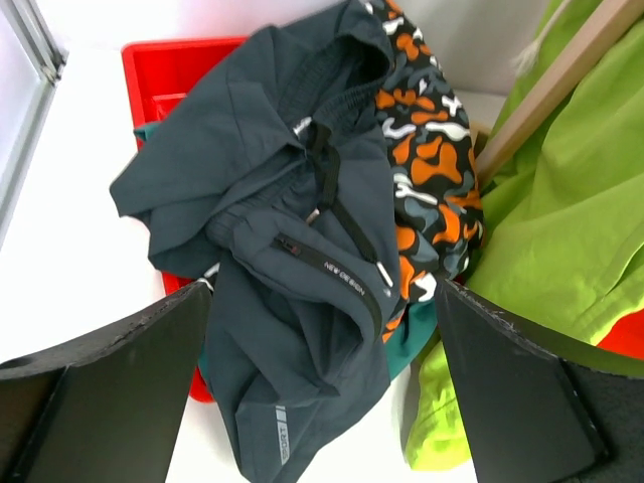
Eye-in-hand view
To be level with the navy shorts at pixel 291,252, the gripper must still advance 10 cm.
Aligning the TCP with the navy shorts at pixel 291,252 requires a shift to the left.
